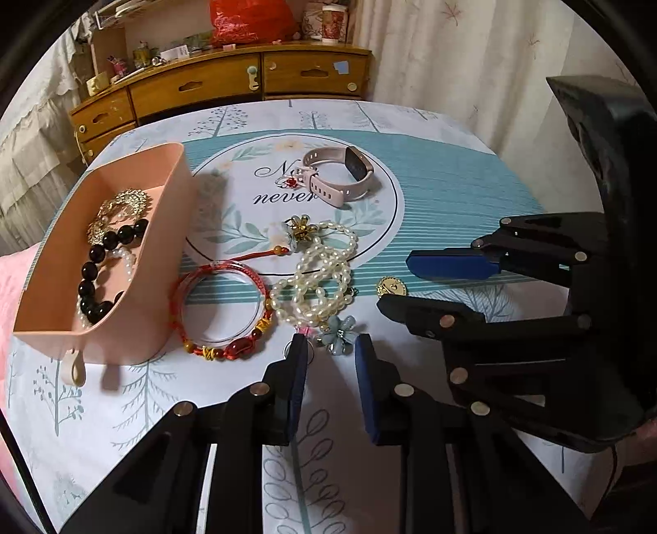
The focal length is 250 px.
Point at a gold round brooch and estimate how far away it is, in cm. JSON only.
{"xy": [392, 286], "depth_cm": 15.4}
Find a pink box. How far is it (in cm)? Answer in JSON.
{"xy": [136, 312], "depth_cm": 9.6}
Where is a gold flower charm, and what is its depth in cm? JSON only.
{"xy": [300, 234], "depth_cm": 16.0}
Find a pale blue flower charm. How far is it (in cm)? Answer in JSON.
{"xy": [339, 335], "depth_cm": 13.4}
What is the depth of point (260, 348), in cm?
13.0
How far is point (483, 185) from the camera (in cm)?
24.3
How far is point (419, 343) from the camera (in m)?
0.138
